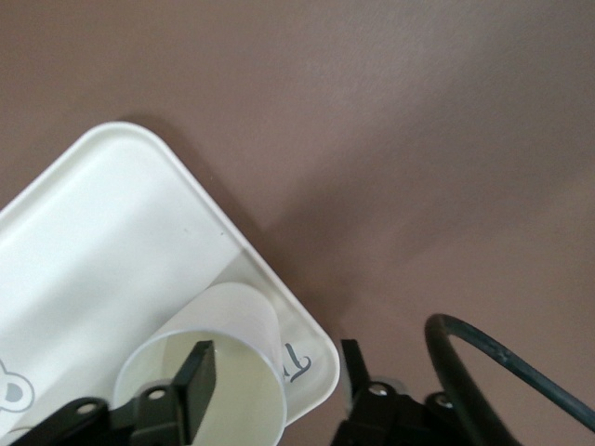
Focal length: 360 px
the point at (183, 228) distance from lens = 22 centimeters
straight-line distance the point at (352, 223) to the tray @ (103, 233) = 16 centimeters
the point at (24, 406) depth from viewpoint = 25 centimeters
